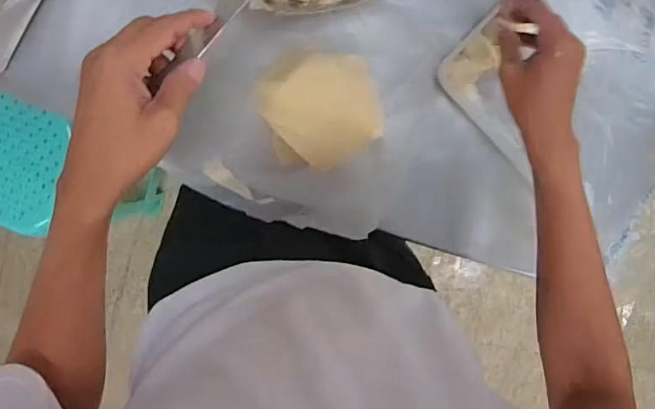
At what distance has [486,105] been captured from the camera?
0.513 meters

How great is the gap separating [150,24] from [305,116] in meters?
0.197

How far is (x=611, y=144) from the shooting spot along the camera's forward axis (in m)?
0.559

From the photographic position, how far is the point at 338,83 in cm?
47.2

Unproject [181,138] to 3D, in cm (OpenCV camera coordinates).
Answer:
(-14.9, -6.5, 51.6)

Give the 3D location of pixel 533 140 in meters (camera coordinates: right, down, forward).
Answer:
(0.169, -0.047, 0.403)

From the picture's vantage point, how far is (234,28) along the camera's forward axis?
1.630 feet

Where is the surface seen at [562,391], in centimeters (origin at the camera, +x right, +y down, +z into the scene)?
(20.4, 17.2, 40.7)

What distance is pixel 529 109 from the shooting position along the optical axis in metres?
0.402

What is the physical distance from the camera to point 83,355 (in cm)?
35.2

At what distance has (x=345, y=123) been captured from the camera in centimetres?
48.2

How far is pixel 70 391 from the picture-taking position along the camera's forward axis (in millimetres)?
356

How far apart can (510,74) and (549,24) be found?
0.054 m

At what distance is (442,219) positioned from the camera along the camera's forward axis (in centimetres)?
59.9
